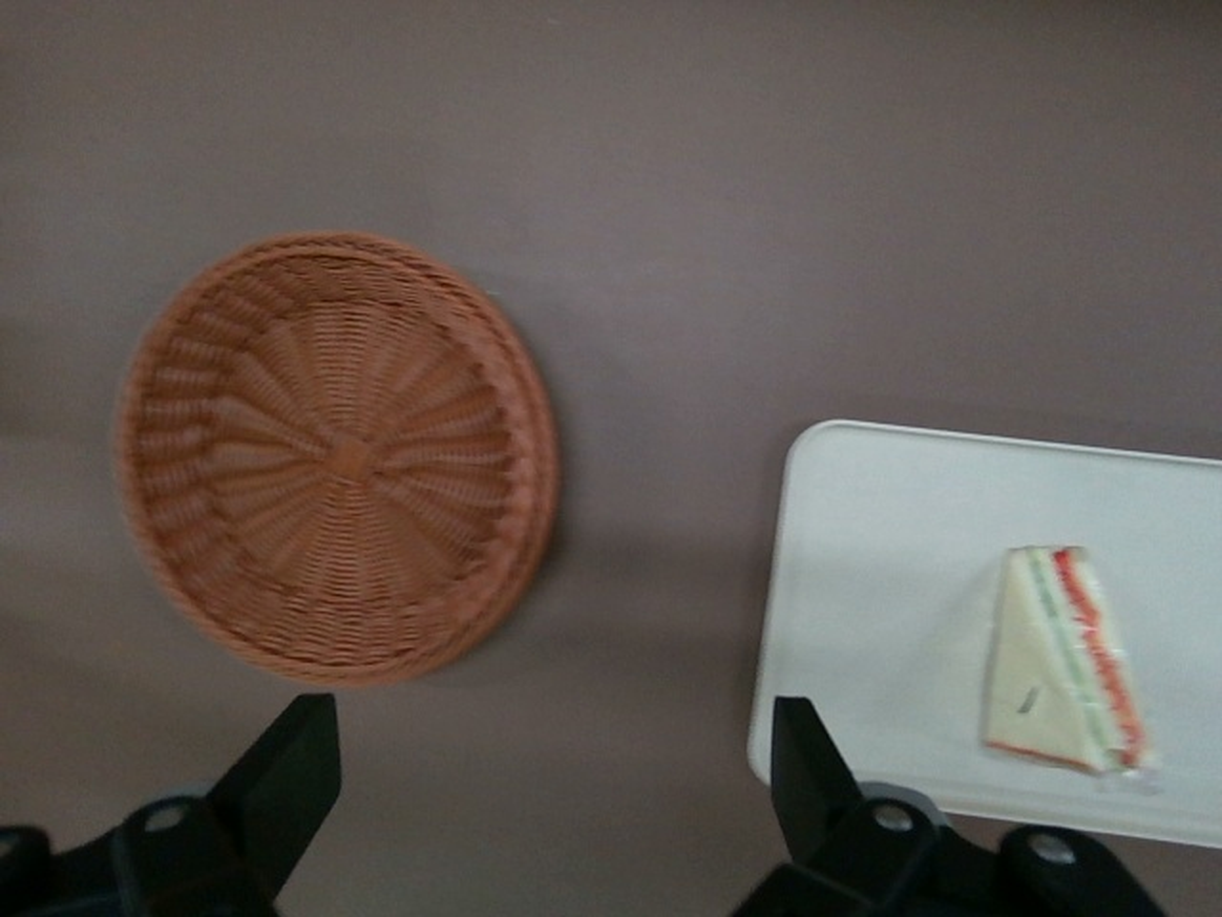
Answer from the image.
the basket width (real)	289mm
